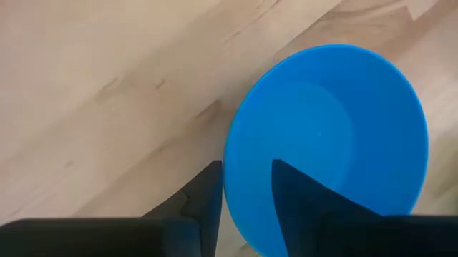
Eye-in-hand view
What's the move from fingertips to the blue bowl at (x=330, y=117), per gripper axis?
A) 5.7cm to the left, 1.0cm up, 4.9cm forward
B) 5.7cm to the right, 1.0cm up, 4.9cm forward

B) 5.7cm to the right, 1.0cm up, 4.9cm forward

